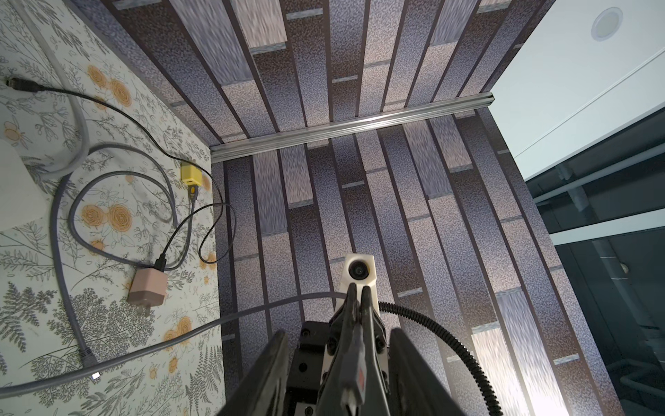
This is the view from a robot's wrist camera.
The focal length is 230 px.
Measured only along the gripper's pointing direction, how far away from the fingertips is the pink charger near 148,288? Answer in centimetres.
18.9 cm

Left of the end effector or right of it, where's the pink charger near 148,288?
Left

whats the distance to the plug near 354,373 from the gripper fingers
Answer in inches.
0.6 in

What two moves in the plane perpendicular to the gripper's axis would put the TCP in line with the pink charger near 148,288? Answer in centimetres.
Left by 27.2 cm and down by 16.3 cm

